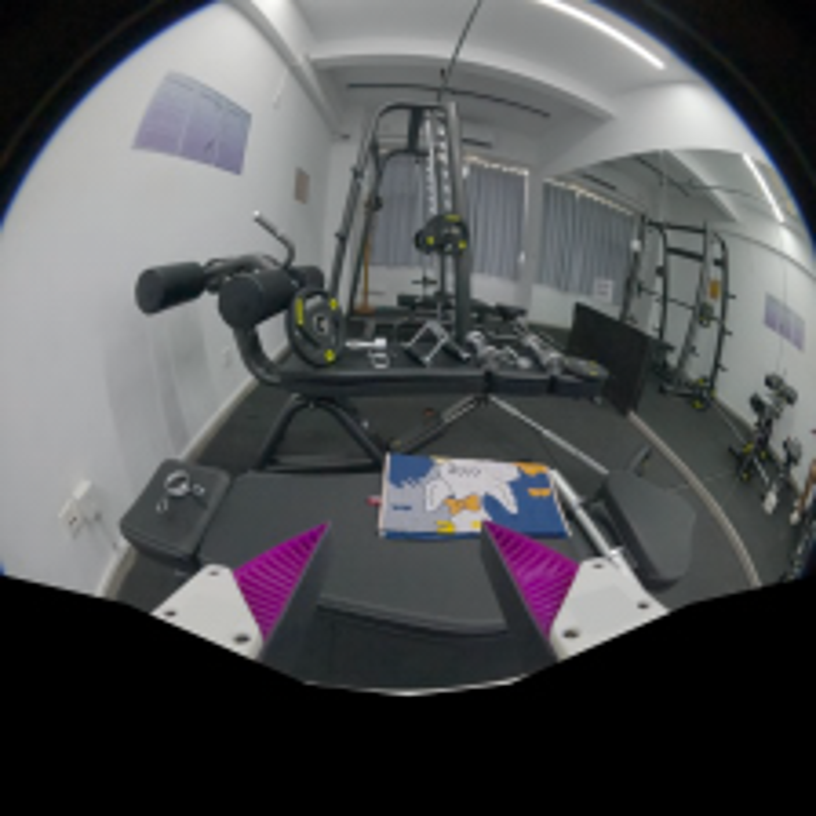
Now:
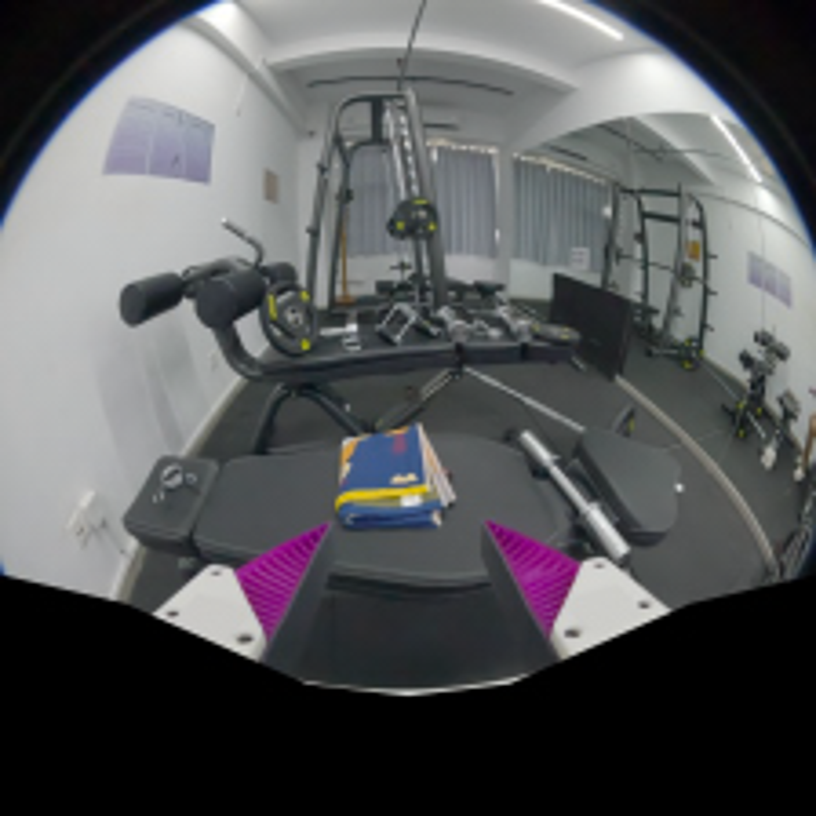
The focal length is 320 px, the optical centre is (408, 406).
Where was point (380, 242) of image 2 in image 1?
[405, 254]
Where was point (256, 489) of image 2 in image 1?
[271, 511]
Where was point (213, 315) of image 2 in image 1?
[236, 313]
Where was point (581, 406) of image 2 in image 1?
[594, 440]
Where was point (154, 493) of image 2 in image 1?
[158, 501]
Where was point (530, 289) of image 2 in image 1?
[550, 316]
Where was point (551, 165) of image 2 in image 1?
[581, 192]
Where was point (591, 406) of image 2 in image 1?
[605, 441]
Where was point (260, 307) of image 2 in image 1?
[287, 311]
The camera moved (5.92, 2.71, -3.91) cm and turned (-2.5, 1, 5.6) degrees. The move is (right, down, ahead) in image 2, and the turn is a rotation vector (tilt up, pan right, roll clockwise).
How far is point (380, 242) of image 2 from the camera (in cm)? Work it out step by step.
Match in image 1: (405, 254)
Lens distortion: too large to triangulate
Depth by eye ≈ 440.7 cm
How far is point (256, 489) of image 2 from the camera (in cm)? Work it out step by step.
Match in image 1: (271, 511)
Lens distortion: too large to triangulate
Depth by eye ≈ 56.5 cm
